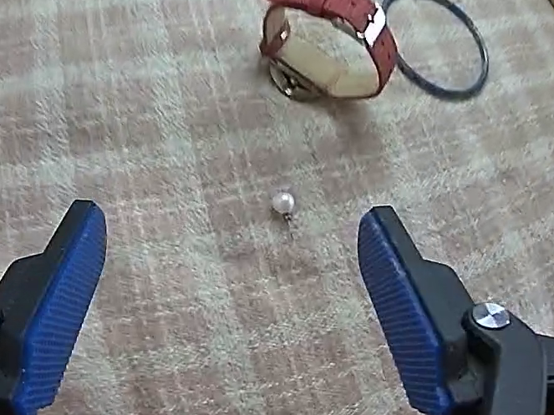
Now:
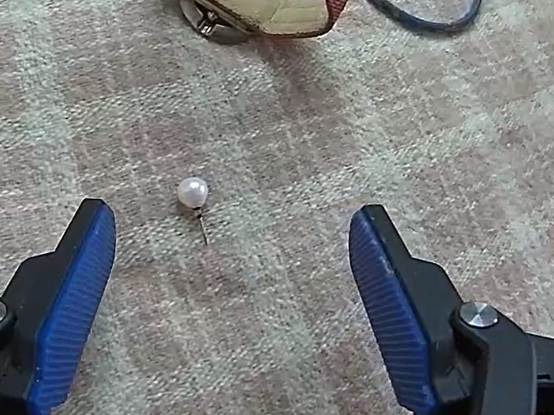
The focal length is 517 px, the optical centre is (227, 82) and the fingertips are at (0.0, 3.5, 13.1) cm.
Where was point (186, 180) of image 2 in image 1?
[278, 195]
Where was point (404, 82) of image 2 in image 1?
[427, 133]
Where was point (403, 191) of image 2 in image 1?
[425, 209]
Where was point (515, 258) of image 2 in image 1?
[508, 262]
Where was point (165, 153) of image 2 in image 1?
[262, 176]
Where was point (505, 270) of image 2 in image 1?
[500, 270]
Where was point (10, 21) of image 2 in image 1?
[148, 76]
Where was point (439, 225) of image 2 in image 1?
[451, 234]
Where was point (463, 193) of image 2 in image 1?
[469, 213]
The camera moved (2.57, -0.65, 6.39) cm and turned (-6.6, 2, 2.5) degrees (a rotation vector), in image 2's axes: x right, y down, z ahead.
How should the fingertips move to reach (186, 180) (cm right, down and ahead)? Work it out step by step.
In image 1: (278, 195)
Lens distortion: small
With the camera's turn undone = (278, 195) rotated by (6.6, -2, -2.5) degrees = (263, 132)
Shift in x = 263 - 186 = 77 px
Pixels from centre = 263 - 227 = 36 px
Depth = (focal length · move right - pixels from centre · move ahead) / shift = (517 · 2.57 - 36 · 6.39) / 77 = (1328.69 - 230.04) / 77 = 1098.65 / 77 = 14.3 cm
Right of the camera = (x - centre x) · depth / focal length = (186 - 227) · 14.3 / 517 = -1.1 cm
Down from the camera = (y - centre y) · depth / focal length = (180 - 82) · 14.3 / 517 = 2.7 cm
From the fingertips = (right, down, depth) - fingertips = (-1.1, 2.7, 14.3) - (0.0, 3.5, 13.1) = (-1.1, -0.8, 1.2) cm
Between the fingers? maybe
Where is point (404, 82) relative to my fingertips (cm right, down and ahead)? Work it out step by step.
In image 1: (427, 133)
Lens distortion: too large to triangulate
Depth by eye ≈ 17.0 cm
Right of the camera ≈ 6.1 cm
Down from the camera ≈ 0.0 cm
From the fingertips = (right, down, depth) - fingertips = (6.1, 0.0, 17.0) - (0.0, 3.5, 13.1) = (6.1, -3.5, 3.9) cm
Between the fingers? no
